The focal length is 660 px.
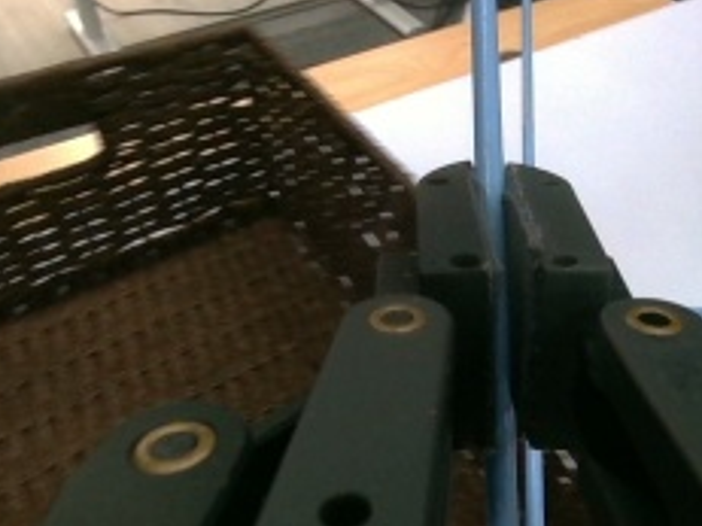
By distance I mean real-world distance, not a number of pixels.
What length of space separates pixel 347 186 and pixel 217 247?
11.5 cm

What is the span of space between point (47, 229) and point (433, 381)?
33.5 cm

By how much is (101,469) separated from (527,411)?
0.055 m

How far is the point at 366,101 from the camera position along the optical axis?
1.778 feet

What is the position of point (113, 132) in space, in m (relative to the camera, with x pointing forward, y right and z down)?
(0.349, -0.115, -0.064)

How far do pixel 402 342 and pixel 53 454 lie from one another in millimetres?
284

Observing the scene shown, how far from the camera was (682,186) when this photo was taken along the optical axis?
17.37 inches

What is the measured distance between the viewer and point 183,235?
1.321ft

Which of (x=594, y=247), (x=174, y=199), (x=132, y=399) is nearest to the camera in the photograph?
(x=594, y=247)

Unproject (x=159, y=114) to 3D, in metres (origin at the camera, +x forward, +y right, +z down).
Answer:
(0.356, -0.095, -0.075)

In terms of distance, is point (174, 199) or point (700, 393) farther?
point (174, 199)

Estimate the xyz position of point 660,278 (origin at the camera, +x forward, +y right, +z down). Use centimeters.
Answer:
(38.3, 19.1, 0.9)

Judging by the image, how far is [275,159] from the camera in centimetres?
38.8

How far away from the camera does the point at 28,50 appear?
5.947ft

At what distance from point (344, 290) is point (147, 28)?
68.43 inches

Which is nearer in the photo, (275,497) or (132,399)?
(275,497)

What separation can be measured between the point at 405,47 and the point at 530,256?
1.802ft

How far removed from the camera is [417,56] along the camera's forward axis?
59.1 cm

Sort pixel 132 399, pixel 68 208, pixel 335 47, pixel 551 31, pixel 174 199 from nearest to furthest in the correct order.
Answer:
pixel 132 399 → pixel 68 208 → pixel 174 199 → pixel 551 31 → pixel 335 47

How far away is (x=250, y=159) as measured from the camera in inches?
15.83

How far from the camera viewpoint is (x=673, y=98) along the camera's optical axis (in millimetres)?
516

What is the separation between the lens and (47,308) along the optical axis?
1.212 ft

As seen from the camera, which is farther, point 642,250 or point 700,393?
point 642,250
